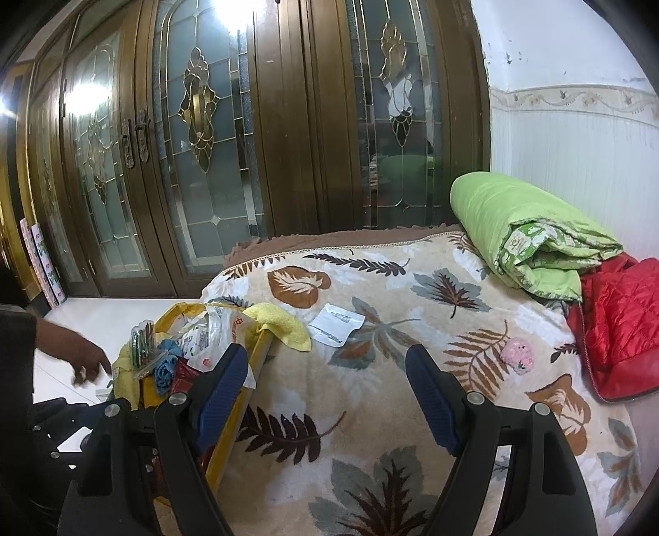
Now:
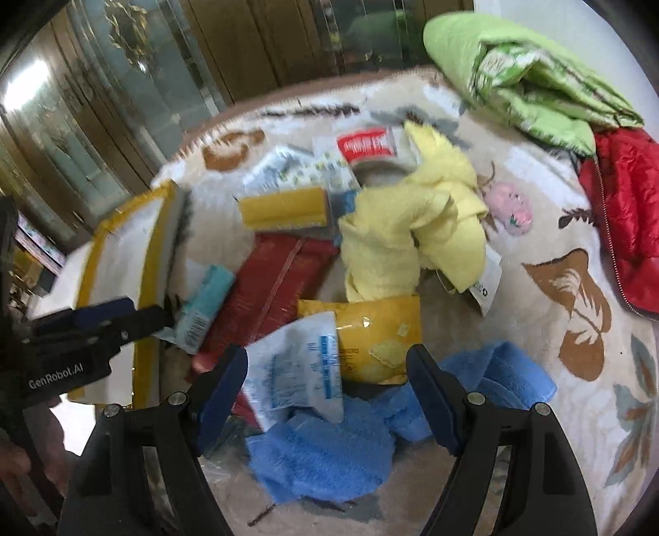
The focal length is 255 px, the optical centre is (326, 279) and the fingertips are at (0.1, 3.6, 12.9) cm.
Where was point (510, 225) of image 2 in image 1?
[518, 368]
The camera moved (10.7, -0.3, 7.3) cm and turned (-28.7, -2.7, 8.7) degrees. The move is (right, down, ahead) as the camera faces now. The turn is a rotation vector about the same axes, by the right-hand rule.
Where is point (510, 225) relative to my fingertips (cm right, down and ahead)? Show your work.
Match in image 1: (518, 368)
Lens distortion: too large to triangulate
Depth by eye ≈ 19.5 cm
Right of the camera ≈ 17.7 cm
Down from the camera ≈ -5.2 cm
From the fingertips = (right, down, depth) - fingertips = (17.7, -5.2, 19.5) - (0.1, 3.6, 12.9) = (17.6, -8.8, 6.6) cm
Is that point where the fingertips would close? no
